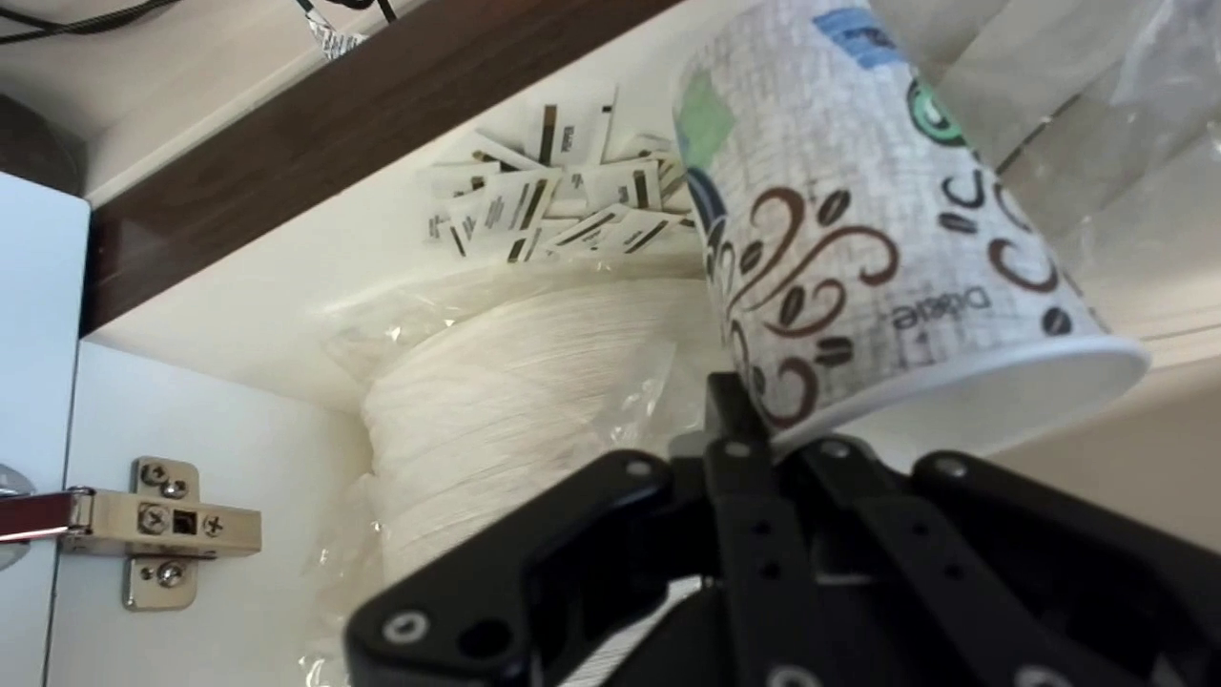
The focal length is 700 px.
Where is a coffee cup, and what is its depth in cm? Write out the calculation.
Pixel: (858, 218)
Edges: (732, 359), (982, 162)
Size in pixels = √((982 - 732)² + (359 - 162)²) = 318 px
Actual size ≈ 6.4 cm
Depth = focal length × actual size / size in pixels = 700 × 6.4 / 318 = 14.1 cm
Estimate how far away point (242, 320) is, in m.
0.269
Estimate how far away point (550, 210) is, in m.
0.244
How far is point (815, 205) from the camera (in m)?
0.141
